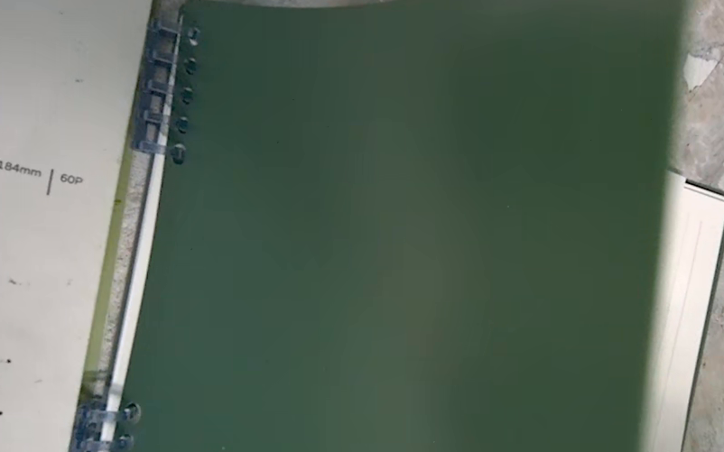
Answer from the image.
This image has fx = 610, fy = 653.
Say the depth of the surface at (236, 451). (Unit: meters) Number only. 0.224
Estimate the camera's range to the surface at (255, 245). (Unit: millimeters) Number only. 229
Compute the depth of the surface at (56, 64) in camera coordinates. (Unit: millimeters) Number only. 241
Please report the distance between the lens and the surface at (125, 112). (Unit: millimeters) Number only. 243
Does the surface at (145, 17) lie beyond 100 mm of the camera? yes
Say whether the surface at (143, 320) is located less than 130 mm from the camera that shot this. no
